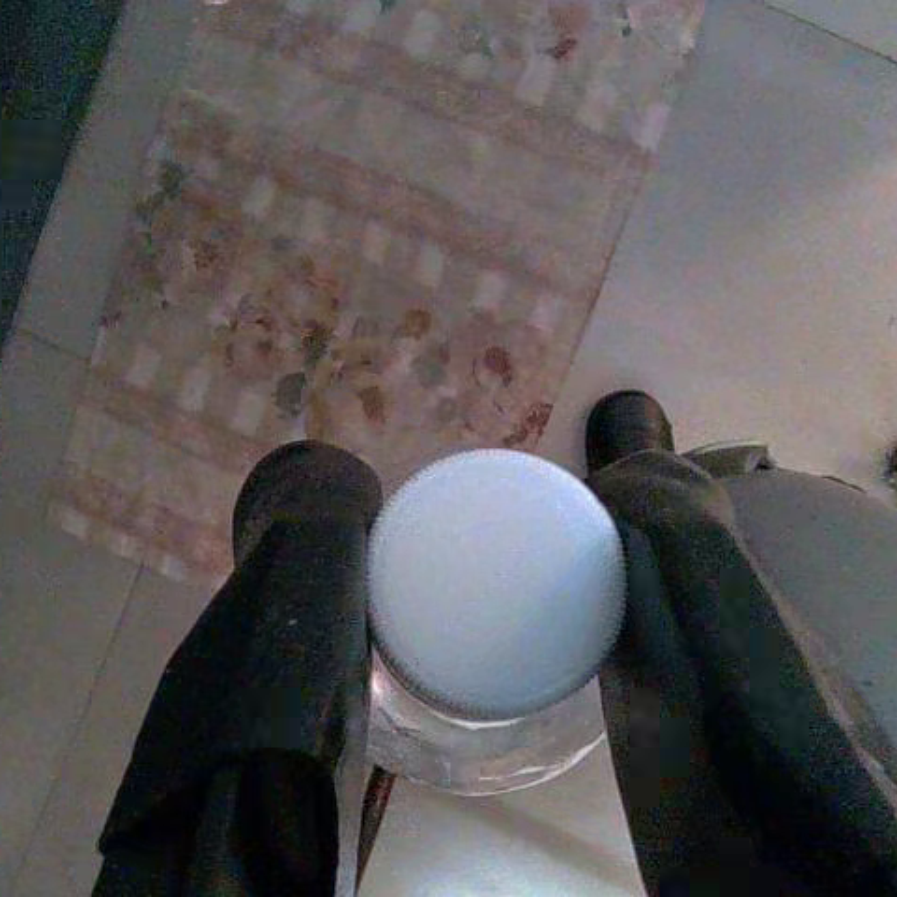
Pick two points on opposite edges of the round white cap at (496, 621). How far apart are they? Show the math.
Real size ≈ 2.8 cm
Edges: (496, 451), (496, 718)
Apparent size = 718 − 451 = 267 px
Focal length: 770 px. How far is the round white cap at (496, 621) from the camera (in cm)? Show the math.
Distance from the camera = focal length × real size ÷ apparent size = 770 × 2.8 ÷ 267 = 8.1 cm
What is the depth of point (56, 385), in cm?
68.4
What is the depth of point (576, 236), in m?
0.615
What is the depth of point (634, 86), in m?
0.592
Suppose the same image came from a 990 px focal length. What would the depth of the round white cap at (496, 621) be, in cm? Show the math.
Distance from the camera = focal length × real size ÷ apparent size = 990 × 2.8 ÷ 267 = 10.4 cm
